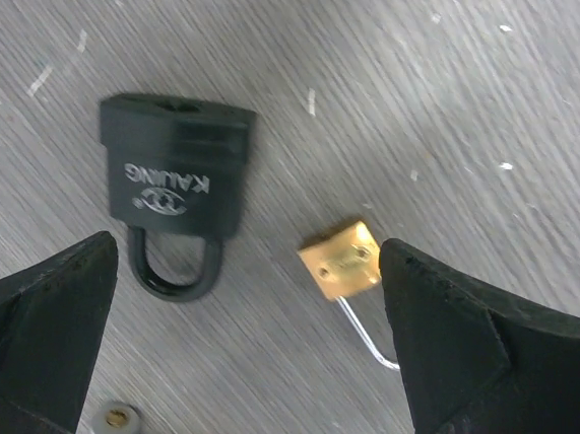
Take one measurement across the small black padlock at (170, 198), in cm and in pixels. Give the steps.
Physical size: about 5.1 cm
Edges: (110, 189), (241, 209)
Size in the image = sqrt((241 - 110)^2 + (209 - 189)^2) = 133 px
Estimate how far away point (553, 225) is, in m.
0.168
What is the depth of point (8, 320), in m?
0.083
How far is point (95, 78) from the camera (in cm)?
18.0
